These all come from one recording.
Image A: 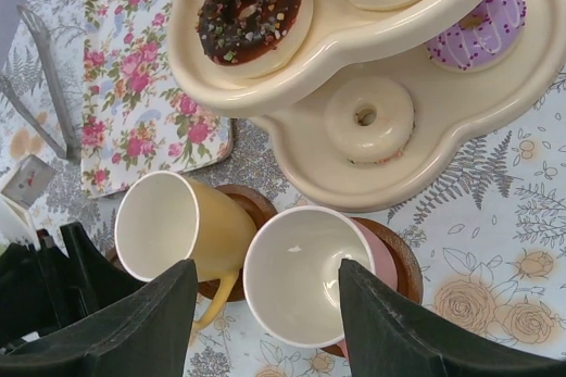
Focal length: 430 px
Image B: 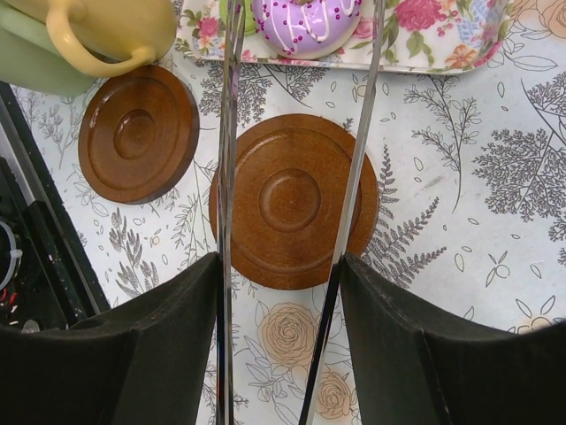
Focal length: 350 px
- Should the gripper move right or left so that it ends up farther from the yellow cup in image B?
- right
